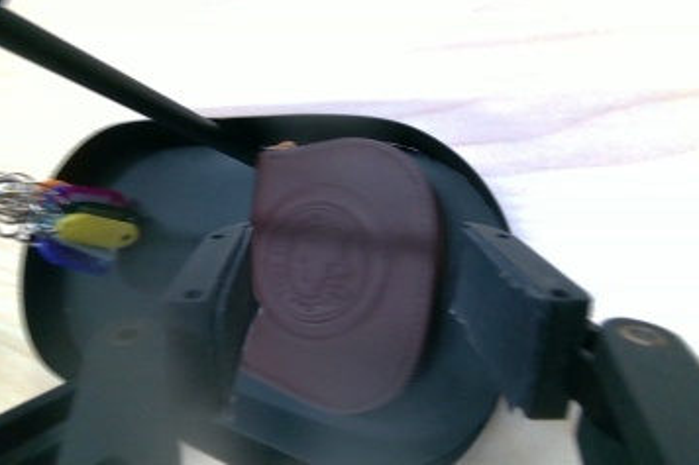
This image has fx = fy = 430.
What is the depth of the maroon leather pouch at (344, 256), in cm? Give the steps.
Actual span ≈ 10.6 cm
Opposite edges: (333, 410), (353, 138)
Apparent span = √((353 - 333)² + (410 - 138)²) = 273 px
Distance = focal length · actual span / apparent span = 430 · 10.6 / 273 = 16.7 cm
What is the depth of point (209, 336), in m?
0.072
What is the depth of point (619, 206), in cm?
15.5
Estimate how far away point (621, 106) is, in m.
0.162
